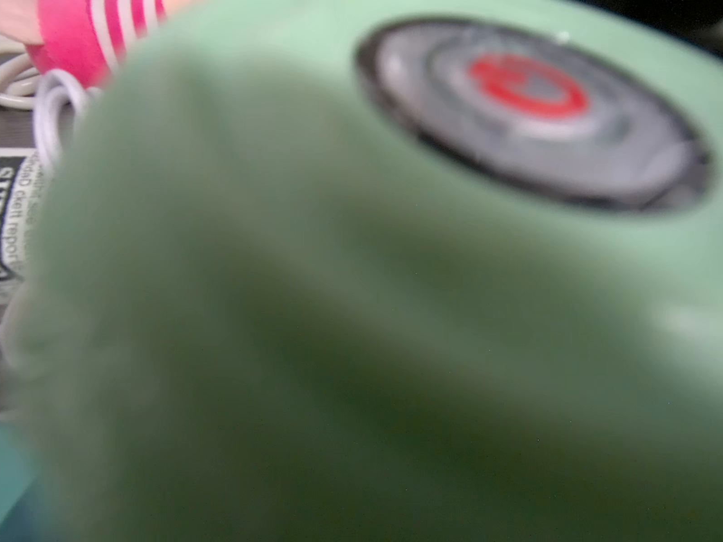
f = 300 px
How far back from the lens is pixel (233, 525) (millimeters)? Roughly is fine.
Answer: ~86mm
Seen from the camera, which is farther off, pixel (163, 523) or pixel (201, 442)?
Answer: Pixel (201, 442)
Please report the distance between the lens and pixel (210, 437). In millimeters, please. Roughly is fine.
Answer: ~100mm
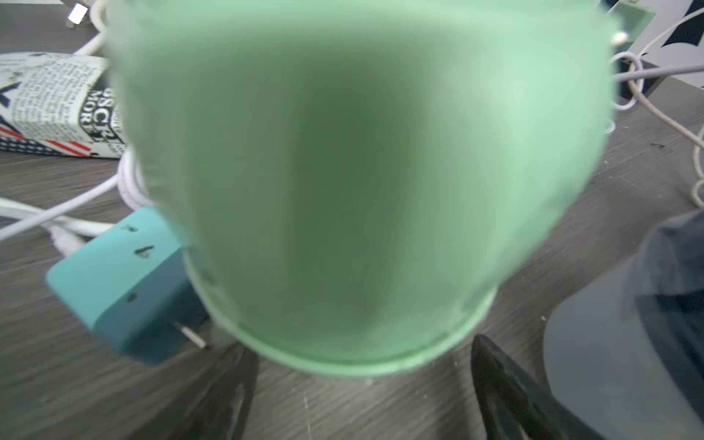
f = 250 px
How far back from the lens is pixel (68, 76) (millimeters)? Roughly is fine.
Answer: ~130mm
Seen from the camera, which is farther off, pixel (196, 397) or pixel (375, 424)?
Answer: Pixel (375, 424)
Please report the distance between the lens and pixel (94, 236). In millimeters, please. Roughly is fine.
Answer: ~116mm
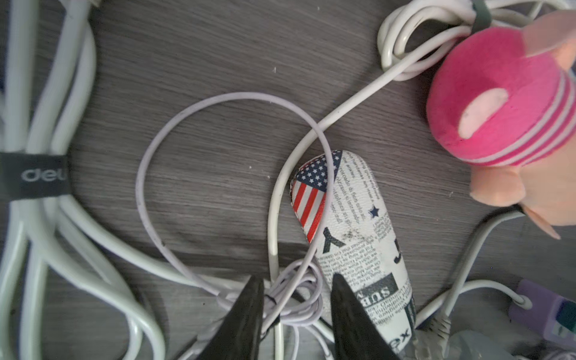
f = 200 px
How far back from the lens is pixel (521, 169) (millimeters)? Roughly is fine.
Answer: ~141mm
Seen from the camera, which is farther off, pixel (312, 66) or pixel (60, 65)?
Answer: Pixel (312, 66)
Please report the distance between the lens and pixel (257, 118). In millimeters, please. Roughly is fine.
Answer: ~142mm
